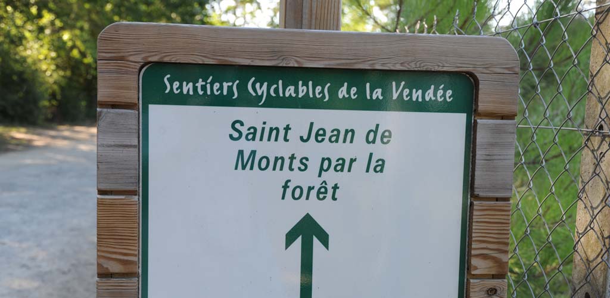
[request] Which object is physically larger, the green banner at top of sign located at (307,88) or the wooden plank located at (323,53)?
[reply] the wooden plank
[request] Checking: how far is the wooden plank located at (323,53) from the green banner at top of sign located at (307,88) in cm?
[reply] 4.6 centimetres
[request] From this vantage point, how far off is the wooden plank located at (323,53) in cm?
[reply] 97.3 centimetres
